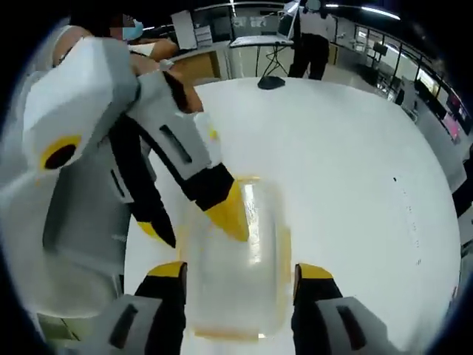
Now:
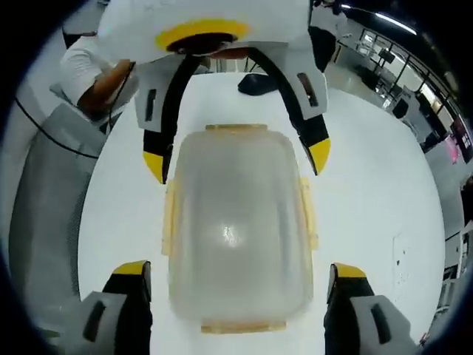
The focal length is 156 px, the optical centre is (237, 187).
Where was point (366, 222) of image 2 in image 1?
[356, 147]
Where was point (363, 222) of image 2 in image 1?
[353, 146]
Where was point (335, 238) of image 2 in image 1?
[335, 151]
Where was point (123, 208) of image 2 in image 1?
hidden
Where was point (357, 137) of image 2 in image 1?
[342, 106]
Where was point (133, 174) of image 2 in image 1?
hidden
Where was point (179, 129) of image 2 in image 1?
[227, 107]
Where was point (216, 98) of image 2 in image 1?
[245, 92]
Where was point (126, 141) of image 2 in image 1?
hidden
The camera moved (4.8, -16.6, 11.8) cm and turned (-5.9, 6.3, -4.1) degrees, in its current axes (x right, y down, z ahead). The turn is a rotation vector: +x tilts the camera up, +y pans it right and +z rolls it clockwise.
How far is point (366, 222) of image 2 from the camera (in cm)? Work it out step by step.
In image 1: (356, 147)
Lens distortion: too large to triangulate
Estimated depth ≈ 18.7 cm
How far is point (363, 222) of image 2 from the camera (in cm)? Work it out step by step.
In image 1: (353, 146)
Lens distortion: too large to triangulate
Estimated depth ≈ 18.7 cm
